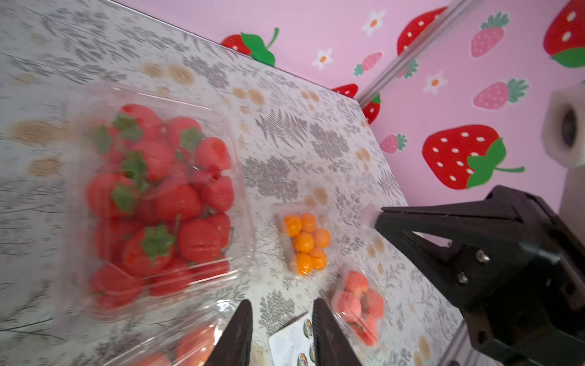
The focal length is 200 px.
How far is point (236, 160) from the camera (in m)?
0.34
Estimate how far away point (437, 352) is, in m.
0.42
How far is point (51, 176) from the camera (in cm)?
20.2
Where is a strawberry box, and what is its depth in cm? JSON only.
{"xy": [161, 240], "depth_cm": 18.2}
